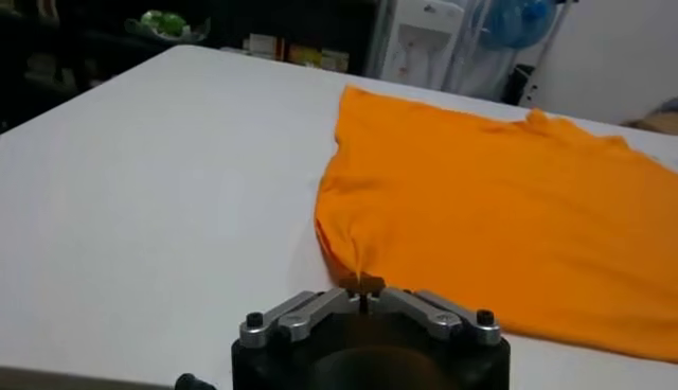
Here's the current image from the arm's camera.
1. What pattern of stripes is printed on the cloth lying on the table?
The cloth has no visible stripes; it appears to be a plain, solid colour.
2. Camera-to-spot at pixel (113,307) range in centimeters? Round it. Just the number.
21
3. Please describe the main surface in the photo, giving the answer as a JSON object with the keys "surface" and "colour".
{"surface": "table", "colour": "white"}
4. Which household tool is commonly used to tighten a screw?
A screwdriver.
5. Can you estimate how far the spot @ (355,248) is from the spot at pixel (34,252) in centimeters? Round it. Just the number.
22
6. what depth is the spot at pixel (511,93) at
Answer in centimeters. Round it. Just the number.
188
7. For this photo, is the spot at pixel (440,55) or the spot @ (355,248) closer to the camera?
spot @ (355,248)
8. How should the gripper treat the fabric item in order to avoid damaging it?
Grip gently and lift slowly.
